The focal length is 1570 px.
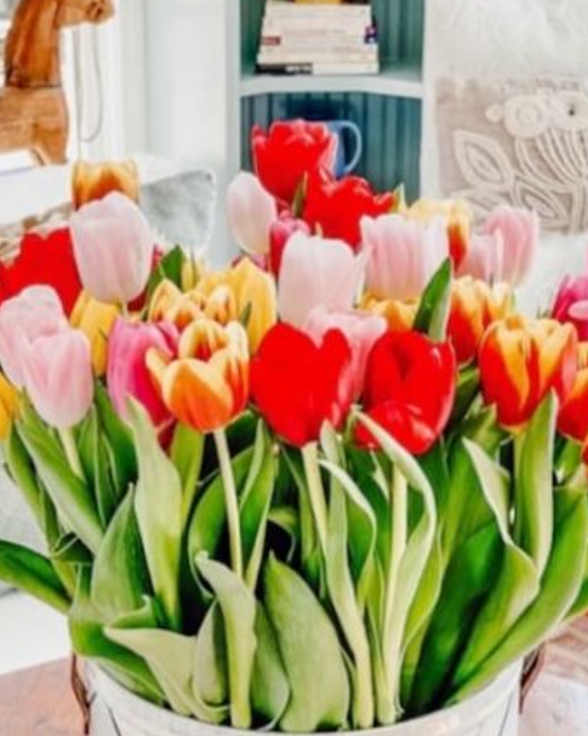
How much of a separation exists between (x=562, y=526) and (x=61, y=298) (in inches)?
11.1

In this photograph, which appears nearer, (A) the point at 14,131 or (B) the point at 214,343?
(B) the point at 214,343

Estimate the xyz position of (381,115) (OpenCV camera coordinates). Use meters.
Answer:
(0.18, -0.52, 3.30)

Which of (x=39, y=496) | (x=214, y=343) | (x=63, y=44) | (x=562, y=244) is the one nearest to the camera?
(x=214, y=343)

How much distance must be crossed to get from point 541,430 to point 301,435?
12cm

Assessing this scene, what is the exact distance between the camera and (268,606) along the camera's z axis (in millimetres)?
751

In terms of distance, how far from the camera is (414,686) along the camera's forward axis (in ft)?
2.66

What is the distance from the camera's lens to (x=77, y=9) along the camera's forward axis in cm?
279

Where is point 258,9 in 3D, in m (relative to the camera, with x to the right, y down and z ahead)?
(-0.07, -0.73, 3.23)

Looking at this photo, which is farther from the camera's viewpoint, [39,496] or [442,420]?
[39,496]

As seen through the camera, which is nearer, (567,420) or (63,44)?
(567,420)

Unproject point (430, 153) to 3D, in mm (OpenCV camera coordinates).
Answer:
(249, -391, 2911)

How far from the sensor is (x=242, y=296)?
2.53ft

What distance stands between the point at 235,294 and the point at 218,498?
0.10 metres

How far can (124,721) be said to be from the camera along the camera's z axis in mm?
815

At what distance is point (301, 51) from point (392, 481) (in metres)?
2.47

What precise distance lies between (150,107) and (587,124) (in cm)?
98

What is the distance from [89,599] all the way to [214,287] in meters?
0.17

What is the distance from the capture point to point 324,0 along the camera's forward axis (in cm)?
315

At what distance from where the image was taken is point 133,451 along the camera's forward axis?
2.55 feet

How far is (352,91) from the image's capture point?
128 inches

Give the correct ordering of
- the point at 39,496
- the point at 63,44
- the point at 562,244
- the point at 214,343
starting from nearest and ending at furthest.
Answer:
the point at 214,343 → the point at 39,496 → the point at 562,244 → the point at 63,44

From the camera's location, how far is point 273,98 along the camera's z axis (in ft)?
10.9
